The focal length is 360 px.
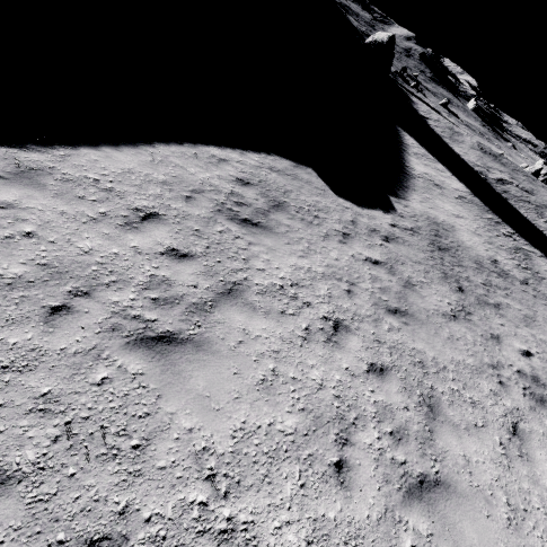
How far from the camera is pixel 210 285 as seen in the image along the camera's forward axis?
6.12 metres

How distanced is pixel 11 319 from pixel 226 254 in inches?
148

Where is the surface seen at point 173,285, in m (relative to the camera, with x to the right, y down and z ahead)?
(-1.62, 0.20, 5.69)

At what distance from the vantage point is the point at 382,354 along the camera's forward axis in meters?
7.10

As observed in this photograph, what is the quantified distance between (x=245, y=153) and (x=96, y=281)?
25.0ft

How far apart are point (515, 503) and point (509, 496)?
0.11m

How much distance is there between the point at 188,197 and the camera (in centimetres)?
781

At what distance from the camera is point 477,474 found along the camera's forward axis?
5.95 meters

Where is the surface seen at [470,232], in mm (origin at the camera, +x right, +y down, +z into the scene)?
(9666, -2018, 18474)

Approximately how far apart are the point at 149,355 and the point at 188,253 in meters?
2.37

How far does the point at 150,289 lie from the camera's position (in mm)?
5405

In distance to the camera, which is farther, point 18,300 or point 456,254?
point 456,254

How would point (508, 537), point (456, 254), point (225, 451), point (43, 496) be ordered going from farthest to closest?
1. point (456, 254)
2. point (508, 537)
3. point (225, 451)
4. point (43, 496)

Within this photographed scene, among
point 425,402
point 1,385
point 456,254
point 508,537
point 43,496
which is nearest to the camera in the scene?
point 43,496

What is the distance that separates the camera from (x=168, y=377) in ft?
14.7

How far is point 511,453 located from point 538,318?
918 cm

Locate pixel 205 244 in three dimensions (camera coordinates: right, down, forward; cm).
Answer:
(-133, -57, 691)

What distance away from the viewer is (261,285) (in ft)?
22.3

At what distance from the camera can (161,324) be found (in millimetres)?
5029

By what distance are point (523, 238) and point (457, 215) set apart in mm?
5613

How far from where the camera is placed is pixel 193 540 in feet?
11.2

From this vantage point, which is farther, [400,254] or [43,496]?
[400,254]

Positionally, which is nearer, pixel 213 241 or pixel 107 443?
pixel 107 443
